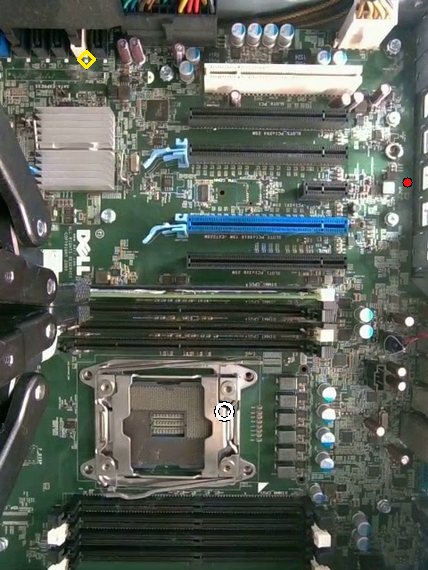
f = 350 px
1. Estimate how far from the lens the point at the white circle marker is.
Around 7.9in.
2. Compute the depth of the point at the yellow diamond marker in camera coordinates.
8.0in or so.
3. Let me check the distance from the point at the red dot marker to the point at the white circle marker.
~6.8in
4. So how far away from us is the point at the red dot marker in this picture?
It's about 8.2in away.
